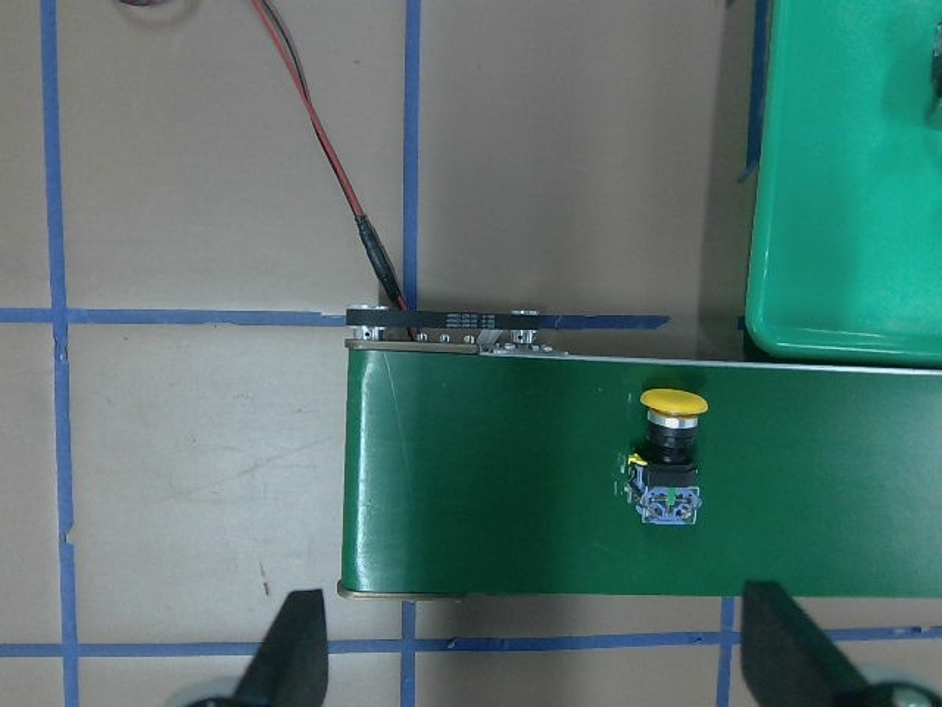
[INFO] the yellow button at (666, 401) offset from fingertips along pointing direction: 257mm
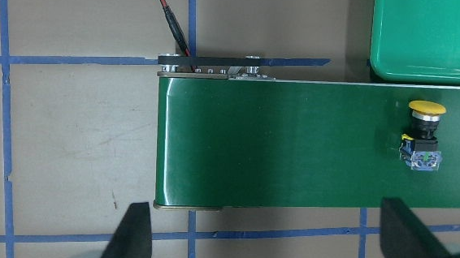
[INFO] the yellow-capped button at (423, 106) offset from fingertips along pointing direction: 284mm
